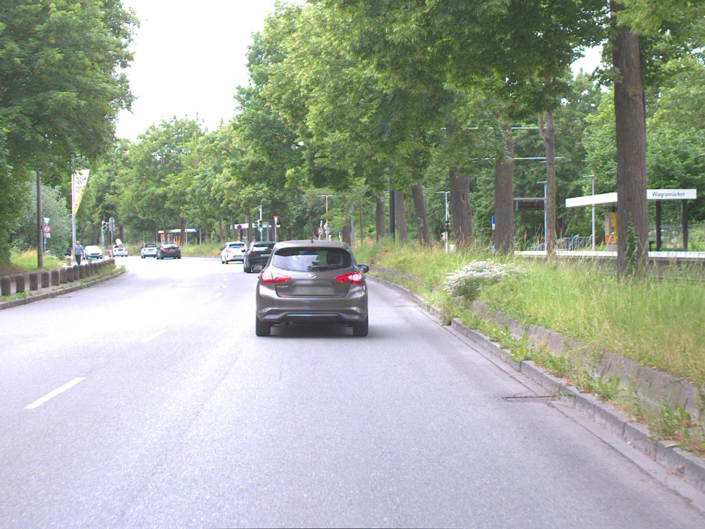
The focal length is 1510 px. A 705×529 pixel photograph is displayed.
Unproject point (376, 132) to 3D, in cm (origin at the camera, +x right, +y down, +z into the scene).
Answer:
(64, -354, 4076)

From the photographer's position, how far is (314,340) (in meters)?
23.1

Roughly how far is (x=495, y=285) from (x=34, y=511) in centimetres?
1976

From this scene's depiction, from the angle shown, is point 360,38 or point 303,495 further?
point 360,38

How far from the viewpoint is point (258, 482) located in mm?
9671

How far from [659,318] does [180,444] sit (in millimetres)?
5303

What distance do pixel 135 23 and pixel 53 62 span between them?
33.8 feet

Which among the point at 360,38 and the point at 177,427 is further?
the point at 360,38

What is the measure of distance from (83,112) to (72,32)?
4.59 meters

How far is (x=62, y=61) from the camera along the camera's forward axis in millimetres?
52230

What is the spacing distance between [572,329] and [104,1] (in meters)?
41.0

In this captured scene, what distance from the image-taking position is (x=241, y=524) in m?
8.33

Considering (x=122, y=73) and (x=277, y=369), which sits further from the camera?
(x=122, y=73)

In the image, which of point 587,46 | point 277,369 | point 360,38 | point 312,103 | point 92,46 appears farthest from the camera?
point 92,46

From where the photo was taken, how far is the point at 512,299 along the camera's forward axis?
2410 cm

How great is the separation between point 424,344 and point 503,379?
5.41 meters

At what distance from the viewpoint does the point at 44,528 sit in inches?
317

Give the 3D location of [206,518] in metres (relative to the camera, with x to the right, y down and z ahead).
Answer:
(-0.81, 1.39, 8.35)

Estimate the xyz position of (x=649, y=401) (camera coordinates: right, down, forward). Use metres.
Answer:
(2.29, 1.05, 11.71)

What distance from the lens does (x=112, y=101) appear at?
54.0m

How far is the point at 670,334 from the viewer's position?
13374 millimetres

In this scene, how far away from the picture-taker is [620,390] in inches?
514

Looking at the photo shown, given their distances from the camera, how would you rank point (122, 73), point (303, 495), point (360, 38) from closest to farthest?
1. point (303, 495)
2. point (360, 38)
3. point (122, 73)
